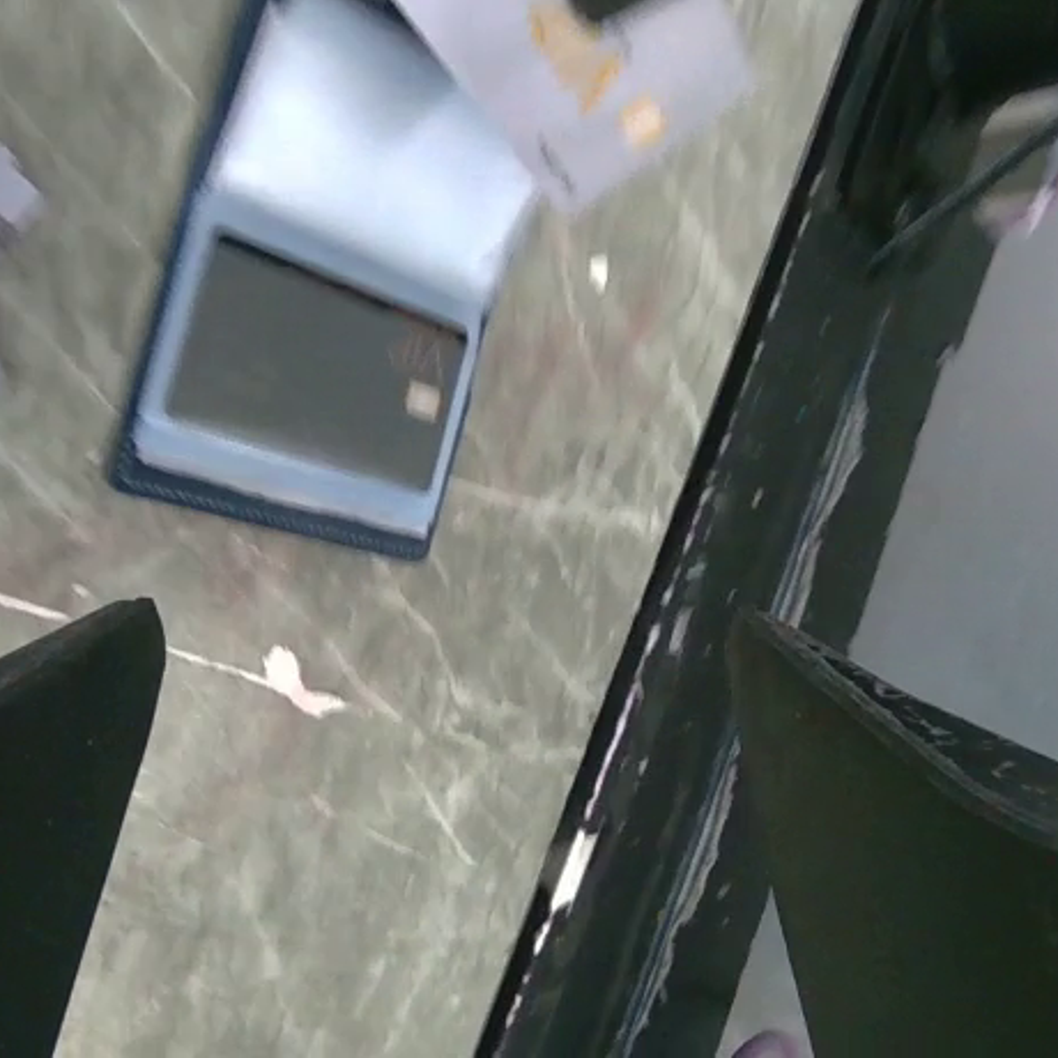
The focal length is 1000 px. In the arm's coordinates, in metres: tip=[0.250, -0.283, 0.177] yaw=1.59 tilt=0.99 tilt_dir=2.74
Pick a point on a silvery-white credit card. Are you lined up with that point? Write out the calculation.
Silvery-white credit card: pixel (596, 93)
Where the gripper would land if it went straight down: (164, 561)
Error right in the image: about 0.061 m
Error up in the image: about 0.108 m
Image right, in the arm's axes = (cos(yaw), sin(yaw)) = (cos(1.59), sin(1.59)) = (-0.019, 1.000)
Image up, in the arm's axes = (-sin(yaw), cos(yaw)) = (-1.000, -0.019)
Move = error right * image right + error up * image up = 0.061 * (-0.019, 1.000) + 0.108 * (-1.000, -0.019) = (-0.109, 0.059) m
Target = tip + move = (0.250, -0.283) + (-0.109, 0.059) = (0.141, -0.224) m
Length of the move = sqrt((-0.109)^2 + 0.059^2) = 0.124 m
Lined up (within 0.02 m)? 0.124 >= 0.02, so no
